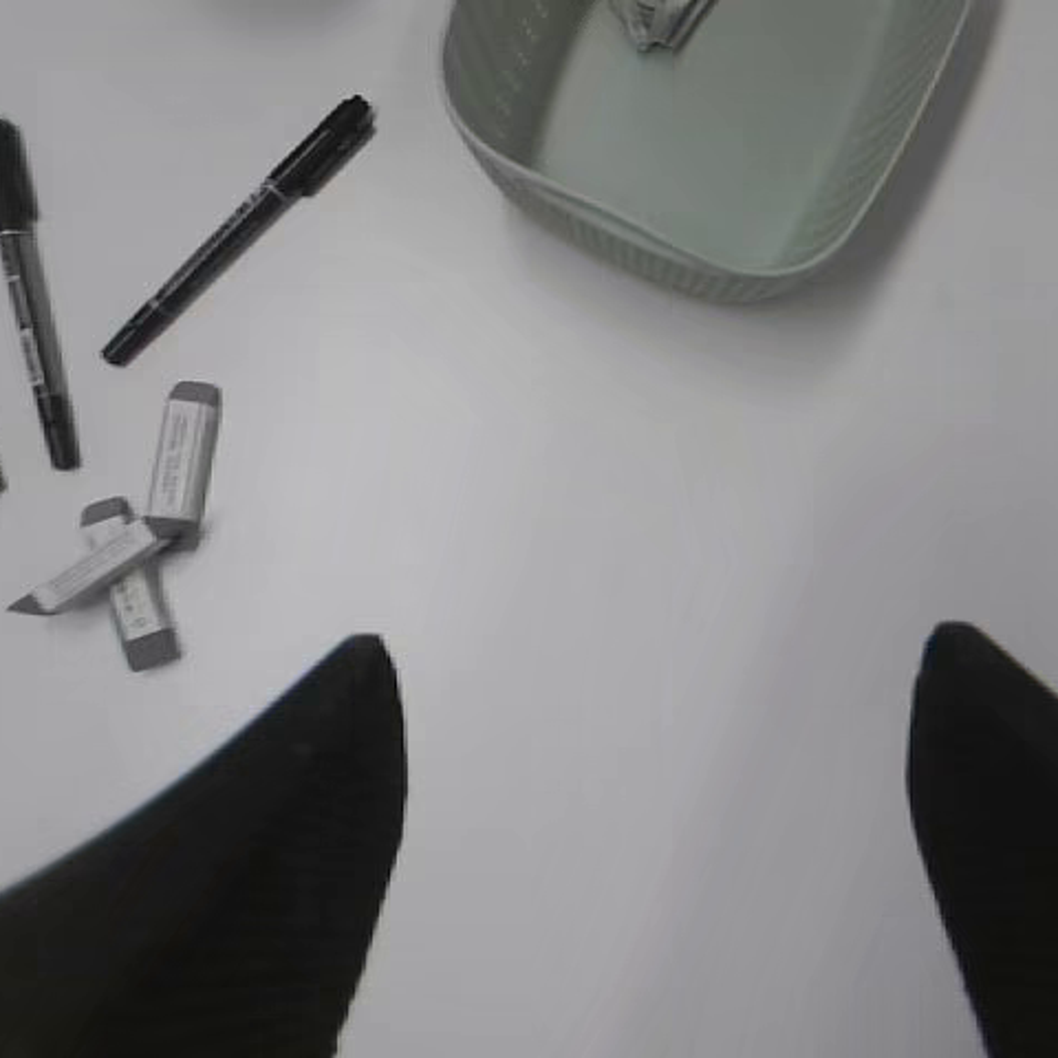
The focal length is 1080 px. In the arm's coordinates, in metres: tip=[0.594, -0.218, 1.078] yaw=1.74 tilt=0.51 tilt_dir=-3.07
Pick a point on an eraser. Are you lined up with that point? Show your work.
Eraser: at (195, 402)
Where the gripper would land: (607, 615)
Error right in the picture: about -0.154 m
Error up in the picture: about 0.081 m
Picture right, in the arm's axes = (cos(yaw), sin(yaw)) = (cos(1.74), sin(1.74)) = (-0.168, 0.986)
Picture up, in the arm's axes = (-sin(yaw), cos(yaw)) = (-0.986, -0.168)
Move = error right * picture right + error up * picture up = -0.154 * (-0.168, 0.986) + 0.081 * (-0.986, -0.168) = (-0.054, -0.165) m
Target = tip + move = (0.594, -0.218) + (-0.054, -0.165) = (0.540, -0.383) m
Length of the move = sqrt((-0.054)^2 + (-0.165)^2) = 0.174 m
Lined up (within 0.02 m)? 0.174 >= 0.02, so no
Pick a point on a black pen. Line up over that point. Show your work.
Black pen: at (342, 133)
Where the gripper would land: (607, 615)
Error right in the picture: about -0.102 m
Error up in the picture: about 0.186 m
Picture right, in the arm's axes = (cos(yaw), sin(yaw)) = (cos(1.74), sin(1.74)) = (-0.168, 0.986)
Picture up, in the arm's axes = (-sin(yaw), cos(yaw)) = (-0.986, -0.168)
Move = error right * picture right + error up * picture up = -0.102 * (-0.168, 0.986) + 0.186 * (-0.986, -0.168) = (-0.166, -0.132) m
Target = tip + move = (0.594, -0.218) + (-0.166, -0.132) = (0.428, -0.350) m
Length of the move = sqrt((-0.166)^2 + (-0.132)^2) = 0.212 m
Lined up to begin with (within 0.02 m)? 0.212 >= 0.02, so no
